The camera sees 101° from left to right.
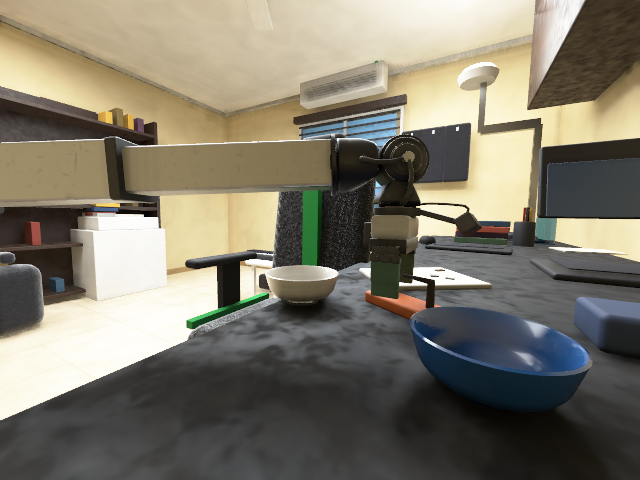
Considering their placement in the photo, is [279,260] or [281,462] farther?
[279,260]

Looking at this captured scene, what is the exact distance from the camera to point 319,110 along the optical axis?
12.542 feet

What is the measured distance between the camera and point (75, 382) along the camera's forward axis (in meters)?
1.397

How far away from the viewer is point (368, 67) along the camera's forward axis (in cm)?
312.6

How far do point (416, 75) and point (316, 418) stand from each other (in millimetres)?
3813

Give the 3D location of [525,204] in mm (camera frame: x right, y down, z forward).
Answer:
(2127, -367, 2737)

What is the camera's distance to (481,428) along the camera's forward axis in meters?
0.187

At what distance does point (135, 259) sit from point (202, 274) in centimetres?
111.2

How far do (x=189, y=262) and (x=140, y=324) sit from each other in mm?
1590

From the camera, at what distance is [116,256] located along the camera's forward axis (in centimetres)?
281.6

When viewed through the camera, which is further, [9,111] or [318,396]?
[9,111]

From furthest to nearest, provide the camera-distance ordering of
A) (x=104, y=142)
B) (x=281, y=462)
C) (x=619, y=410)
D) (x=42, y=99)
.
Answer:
(x=42, y=99), (x=104, y=142), (x=619, y=410), (x=281, y=462)

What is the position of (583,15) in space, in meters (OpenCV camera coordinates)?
(1.071, -0.912, 1.075)

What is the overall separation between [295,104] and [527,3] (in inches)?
109.19

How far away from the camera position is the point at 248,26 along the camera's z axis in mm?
2534

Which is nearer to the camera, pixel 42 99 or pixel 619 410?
pixel 619 410

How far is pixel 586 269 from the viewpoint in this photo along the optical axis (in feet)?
2.168

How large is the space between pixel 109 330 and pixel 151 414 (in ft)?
7.967

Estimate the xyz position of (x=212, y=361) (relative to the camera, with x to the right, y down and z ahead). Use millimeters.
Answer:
(-109, 123, 268)

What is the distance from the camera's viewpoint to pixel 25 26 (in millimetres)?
2565

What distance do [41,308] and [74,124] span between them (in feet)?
6.588

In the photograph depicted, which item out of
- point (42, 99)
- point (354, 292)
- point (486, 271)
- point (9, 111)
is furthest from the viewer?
point (42, 99)

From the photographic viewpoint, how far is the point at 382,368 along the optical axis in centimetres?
26.0
